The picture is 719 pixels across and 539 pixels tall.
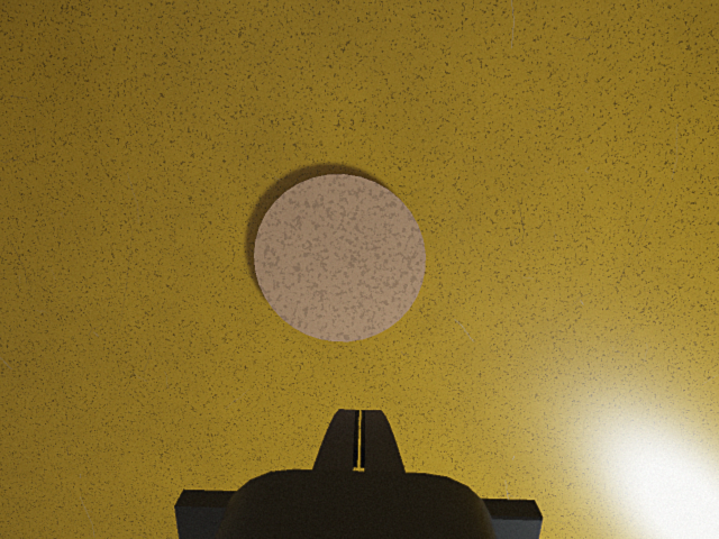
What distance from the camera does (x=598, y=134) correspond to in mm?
222

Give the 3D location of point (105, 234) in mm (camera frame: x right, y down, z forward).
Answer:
(-158, -22, 248)

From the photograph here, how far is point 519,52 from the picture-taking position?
213 mm

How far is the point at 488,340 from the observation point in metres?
0.255

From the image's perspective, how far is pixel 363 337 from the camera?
253 mm

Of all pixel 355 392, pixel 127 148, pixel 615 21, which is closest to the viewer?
pixel 615 21

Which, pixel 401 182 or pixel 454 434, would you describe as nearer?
pixel 401 182

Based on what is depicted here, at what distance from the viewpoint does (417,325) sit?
0.254 metres

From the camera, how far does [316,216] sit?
0.773ft

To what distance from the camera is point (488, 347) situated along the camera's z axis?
256 mm

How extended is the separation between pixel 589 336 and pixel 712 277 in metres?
0.077

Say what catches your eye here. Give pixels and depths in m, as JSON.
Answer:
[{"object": "coaster", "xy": [339, 257], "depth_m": 0.241}]

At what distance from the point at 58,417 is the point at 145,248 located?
145 millimetres

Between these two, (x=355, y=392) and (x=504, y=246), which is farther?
(x=355, y=392)

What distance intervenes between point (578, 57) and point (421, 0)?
88mm

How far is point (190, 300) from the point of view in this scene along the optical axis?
25.6 cm

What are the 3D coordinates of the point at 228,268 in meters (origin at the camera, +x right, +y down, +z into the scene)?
(-0.082, 0.000, 0.250)

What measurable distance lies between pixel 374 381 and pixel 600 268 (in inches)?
6.13
